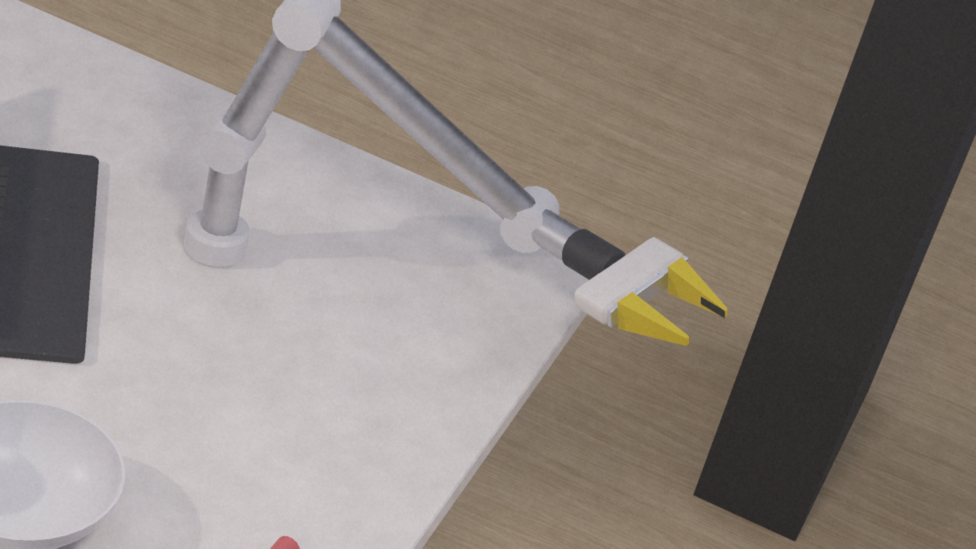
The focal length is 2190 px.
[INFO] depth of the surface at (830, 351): 3.04 m
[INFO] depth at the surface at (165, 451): 2.16 m
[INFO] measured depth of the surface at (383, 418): 2.26 m
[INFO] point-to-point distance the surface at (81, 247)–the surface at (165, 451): 0.31 m
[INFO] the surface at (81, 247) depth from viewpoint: 2.36 m
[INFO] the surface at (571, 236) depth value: 2.37 m
